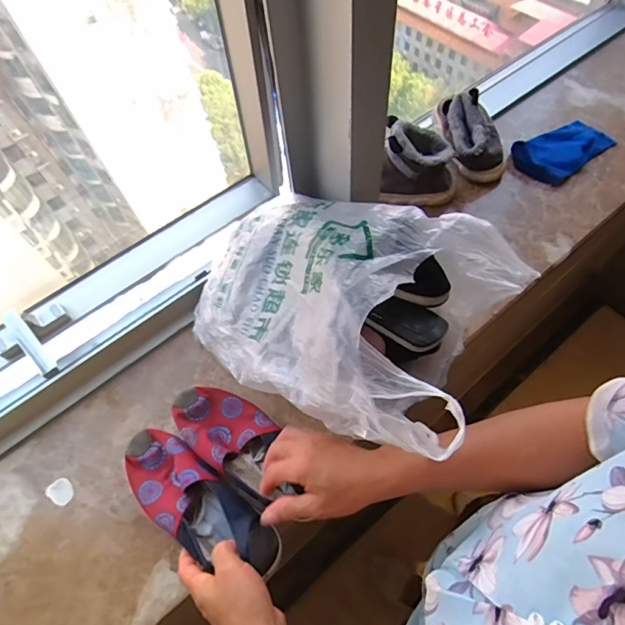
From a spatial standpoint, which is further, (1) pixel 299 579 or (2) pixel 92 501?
(1) pixel 299 579

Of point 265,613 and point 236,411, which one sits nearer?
point 265,613

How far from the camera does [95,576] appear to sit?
52.4cm

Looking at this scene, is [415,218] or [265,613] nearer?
[265,613]

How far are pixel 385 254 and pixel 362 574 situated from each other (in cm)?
133.8

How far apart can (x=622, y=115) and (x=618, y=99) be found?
5.5cm

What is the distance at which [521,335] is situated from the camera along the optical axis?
157.9 centimetres

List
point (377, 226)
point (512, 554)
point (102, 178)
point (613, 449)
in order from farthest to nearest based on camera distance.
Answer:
point (102, 178) → point (377, 226) → point (613, 449) → point (512, 554)

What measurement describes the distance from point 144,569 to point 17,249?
0.492 m

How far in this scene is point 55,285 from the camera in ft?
2.269

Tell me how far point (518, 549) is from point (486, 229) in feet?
1.143

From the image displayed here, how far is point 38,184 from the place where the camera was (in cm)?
67.5

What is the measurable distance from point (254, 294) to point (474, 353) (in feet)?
4.254

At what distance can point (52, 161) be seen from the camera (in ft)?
2.236

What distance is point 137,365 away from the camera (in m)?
0.660

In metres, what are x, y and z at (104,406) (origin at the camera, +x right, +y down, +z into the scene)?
(-0.304, 0.138, 0.629)

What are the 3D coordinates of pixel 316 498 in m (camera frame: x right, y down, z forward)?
(0.004, 0.186, 0.422)

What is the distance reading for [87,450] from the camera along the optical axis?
0.596 metres

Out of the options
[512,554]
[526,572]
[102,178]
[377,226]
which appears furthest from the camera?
[102,178]

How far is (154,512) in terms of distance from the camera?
1.688 feet

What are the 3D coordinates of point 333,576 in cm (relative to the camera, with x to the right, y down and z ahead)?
(7.0, 87.7, 140.8)

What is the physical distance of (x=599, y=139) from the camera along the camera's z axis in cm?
86.9

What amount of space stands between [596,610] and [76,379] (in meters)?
0.668
